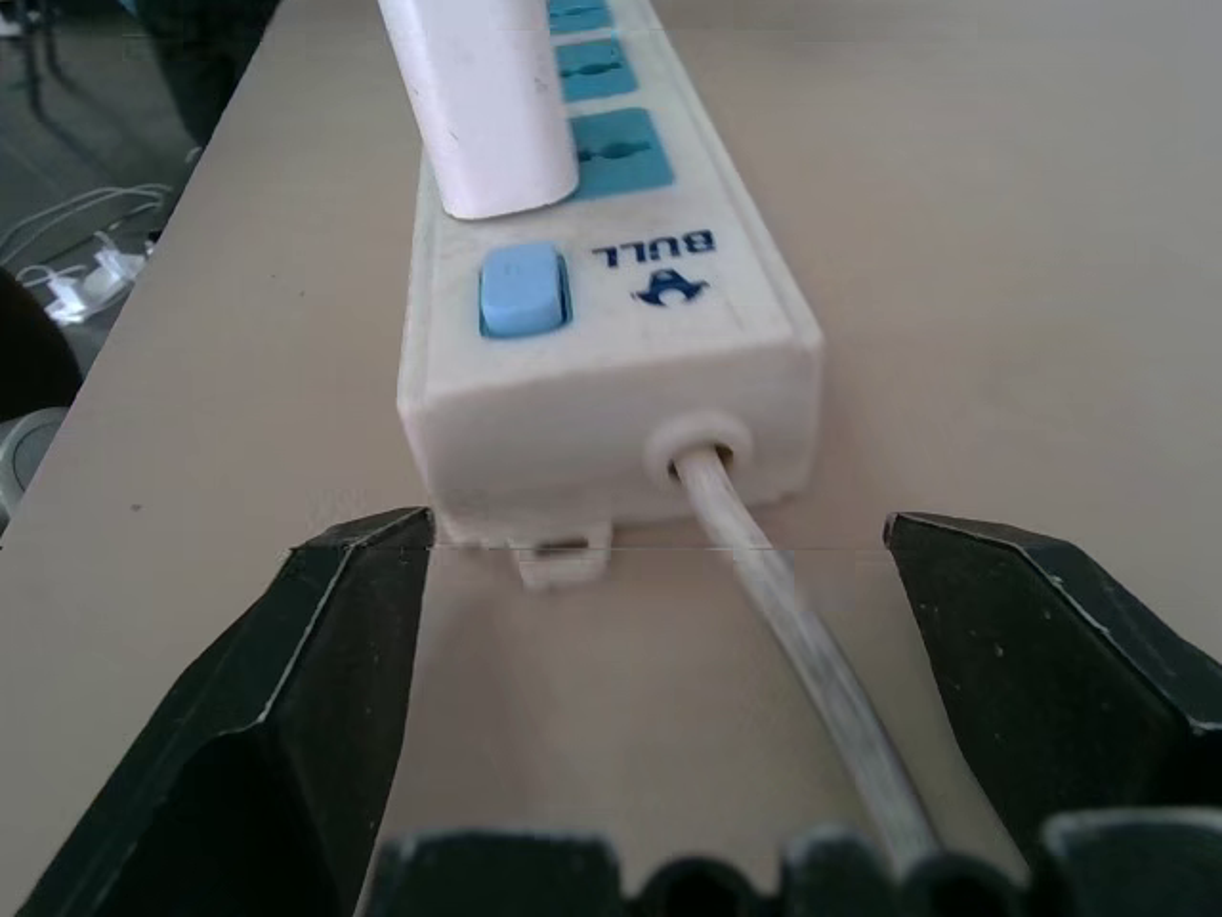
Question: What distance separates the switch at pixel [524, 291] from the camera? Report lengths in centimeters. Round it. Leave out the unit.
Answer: 11

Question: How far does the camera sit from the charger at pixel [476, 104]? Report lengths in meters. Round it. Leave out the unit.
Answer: 0.12

